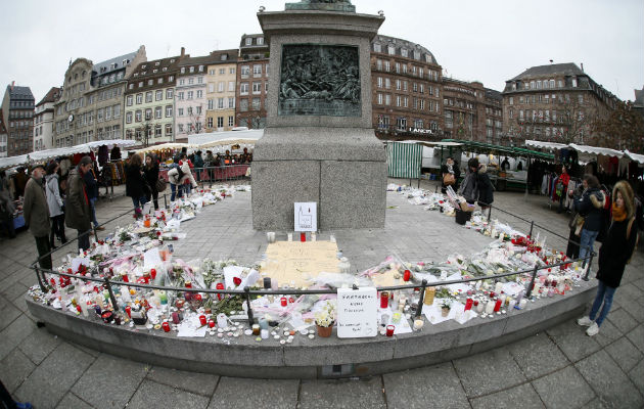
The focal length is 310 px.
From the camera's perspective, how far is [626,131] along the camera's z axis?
20.5 meters

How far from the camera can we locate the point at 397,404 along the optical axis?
317 centimetres

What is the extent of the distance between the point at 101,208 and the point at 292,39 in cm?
1122

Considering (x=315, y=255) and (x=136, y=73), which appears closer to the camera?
(x=315, y=255)

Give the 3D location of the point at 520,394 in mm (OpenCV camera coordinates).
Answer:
(2187, 2086, 3406)

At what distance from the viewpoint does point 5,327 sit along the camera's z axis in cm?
471

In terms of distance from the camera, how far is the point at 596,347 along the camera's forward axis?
13.8 feet

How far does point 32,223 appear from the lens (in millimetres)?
6227

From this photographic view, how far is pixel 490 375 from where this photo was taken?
3.57m

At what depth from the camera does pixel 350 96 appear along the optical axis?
7.30 m

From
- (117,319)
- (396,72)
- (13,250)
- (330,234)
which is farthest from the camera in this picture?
(396,72)

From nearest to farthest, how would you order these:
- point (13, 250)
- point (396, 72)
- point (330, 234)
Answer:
point (330, 234)
point (13, 250)
point (396, 72)

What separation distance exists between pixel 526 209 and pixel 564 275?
38.2ft

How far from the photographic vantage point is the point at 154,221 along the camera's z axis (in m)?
7.69

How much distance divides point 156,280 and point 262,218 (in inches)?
104

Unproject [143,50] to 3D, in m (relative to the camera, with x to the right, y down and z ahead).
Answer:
(-42.58, -36.73, 73.94)

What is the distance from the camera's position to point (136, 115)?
2618 inches

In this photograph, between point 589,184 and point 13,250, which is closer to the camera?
point 589,184

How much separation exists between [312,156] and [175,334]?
4.29 metres

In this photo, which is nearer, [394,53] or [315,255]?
[315,255]

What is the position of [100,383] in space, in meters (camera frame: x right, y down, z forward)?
(-2.46, 1.99, 3.44)

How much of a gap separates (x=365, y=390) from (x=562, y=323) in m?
3.29

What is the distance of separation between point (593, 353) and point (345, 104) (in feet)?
20.3
